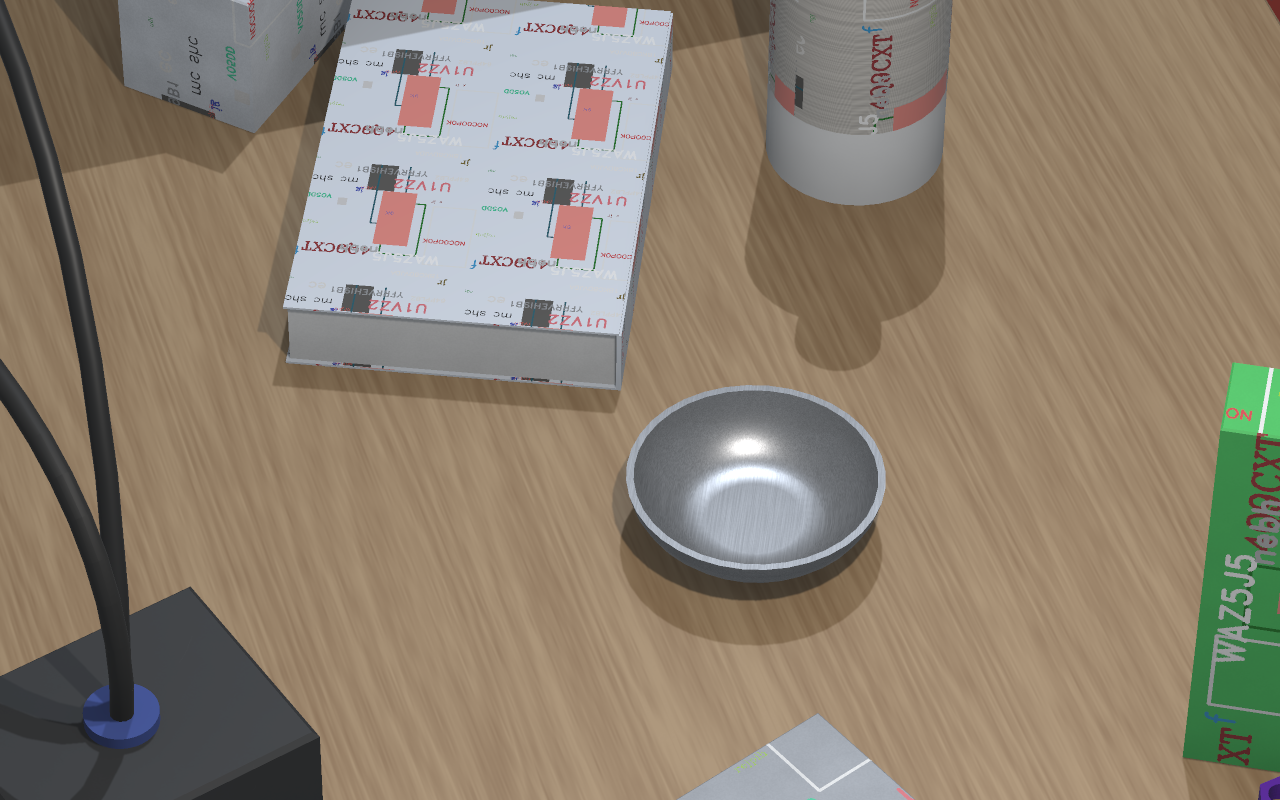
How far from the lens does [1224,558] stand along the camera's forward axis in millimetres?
2037

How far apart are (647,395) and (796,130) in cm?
14.5

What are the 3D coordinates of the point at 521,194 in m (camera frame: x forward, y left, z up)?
(2.294, 0.049, 0.085)

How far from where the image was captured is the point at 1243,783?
2.108 metres

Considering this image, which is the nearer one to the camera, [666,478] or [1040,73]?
[666,478]

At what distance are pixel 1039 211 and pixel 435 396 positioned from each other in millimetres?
277

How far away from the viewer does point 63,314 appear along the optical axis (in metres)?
2.287

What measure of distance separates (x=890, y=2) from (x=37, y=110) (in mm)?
456

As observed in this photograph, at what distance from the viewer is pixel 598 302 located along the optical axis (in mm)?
2248

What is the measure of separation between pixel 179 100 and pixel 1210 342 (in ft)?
1.498

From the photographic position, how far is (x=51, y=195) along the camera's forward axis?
6.342 feet

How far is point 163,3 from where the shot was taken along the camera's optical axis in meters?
2.341

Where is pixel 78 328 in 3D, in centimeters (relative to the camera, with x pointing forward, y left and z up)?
(193.5, 19.7, 2.5)

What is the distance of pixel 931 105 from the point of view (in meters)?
2.319

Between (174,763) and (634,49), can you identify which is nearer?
(174,763)

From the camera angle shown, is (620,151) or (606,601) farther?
(620,151)

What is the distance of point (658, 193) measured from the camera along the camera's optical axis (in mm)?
2343
